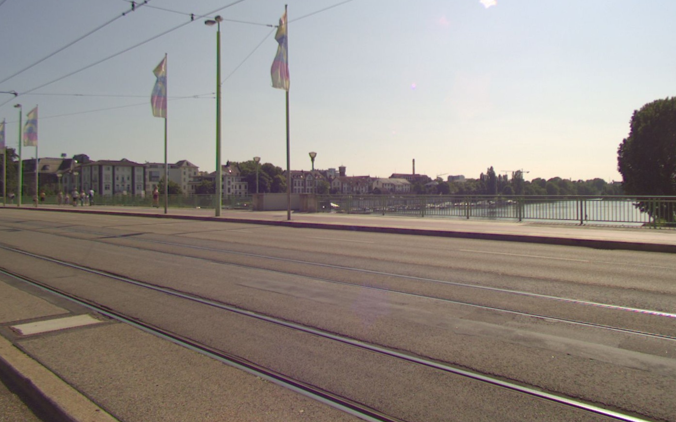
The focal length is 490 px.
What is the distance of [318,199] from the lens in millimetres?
28131

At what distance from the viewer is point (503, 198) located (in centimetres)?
2026

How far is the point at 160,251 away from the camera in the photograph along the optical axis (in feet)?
38.8

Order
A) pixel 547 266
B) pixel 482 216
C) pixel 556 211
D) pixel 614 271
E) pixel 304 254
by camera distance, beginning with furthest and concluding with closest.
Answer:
1. pixel 482 216
2. pixel 556 211
3. pixel 304 254
4. pixel 547 266
5. pixel 614 271

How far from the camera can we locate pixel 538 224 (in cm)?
1830

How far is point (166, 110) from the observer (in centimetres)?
3110

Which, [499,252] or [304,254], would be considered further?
[499,252]

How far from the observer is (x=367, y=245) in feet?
44.8

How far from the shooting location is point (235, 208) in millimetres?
33999

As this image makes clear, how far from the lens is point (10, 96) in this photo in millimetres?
20050

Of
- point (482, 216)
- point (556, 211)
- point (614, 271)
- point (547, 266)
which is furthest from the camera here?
point (482, 216)

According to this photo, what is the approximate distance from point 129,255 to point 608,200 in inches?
625

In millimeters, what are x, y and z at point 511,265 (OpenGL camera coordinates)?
(3433, -1050, -9505)

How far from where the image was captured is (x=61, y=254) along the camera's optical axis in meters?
11.4

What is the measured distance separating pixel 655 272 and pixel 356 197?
18320mm

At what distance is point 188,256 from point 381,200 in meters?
15.1

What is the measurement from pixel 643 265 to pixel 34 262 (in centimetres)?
1224

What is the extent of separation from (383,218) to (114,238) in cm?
1270

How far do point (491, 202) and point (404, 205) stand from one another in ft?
15.1

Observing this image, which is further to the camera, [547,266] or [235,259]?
[235,259]

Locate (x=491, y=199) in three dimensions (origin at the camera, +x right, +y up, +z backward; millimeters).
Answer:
(6625, 476, -20643)

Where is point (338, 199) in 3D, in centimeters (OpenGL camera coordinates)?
(7, 65, -2706)

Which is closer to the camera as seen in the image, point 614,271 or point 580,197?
point 614,271
